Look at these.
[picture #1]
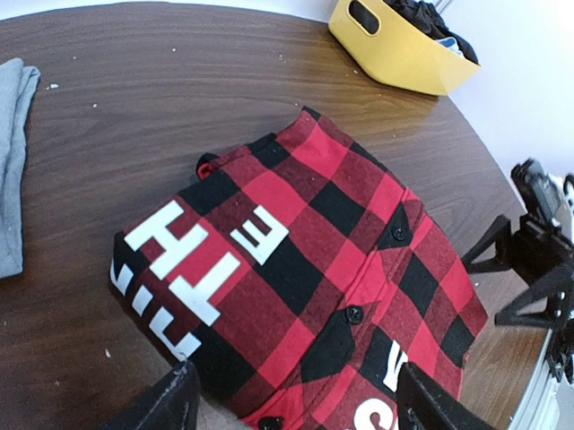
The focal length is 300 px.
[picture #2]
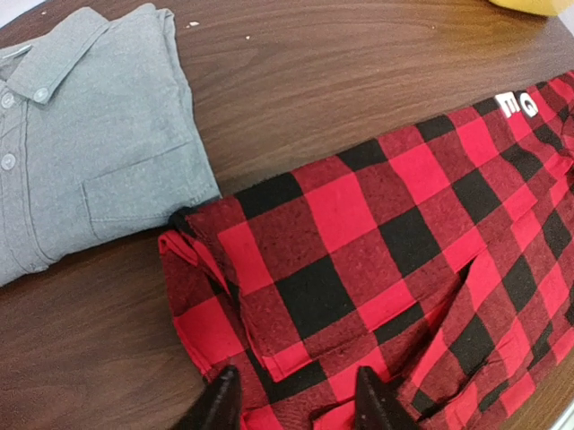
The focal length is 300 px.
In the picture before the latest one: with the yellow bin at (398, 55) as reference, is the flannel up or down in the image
down
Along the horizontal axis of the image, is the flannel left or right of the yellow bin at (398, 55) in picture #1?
left
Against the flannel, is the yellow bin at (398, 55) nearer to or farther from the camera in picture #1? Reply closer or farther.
farther
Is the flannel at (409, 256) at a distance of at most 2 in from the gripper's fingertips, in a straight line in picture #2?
no
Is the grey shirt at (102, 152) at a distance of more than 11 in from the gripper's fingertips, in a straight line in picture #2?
no
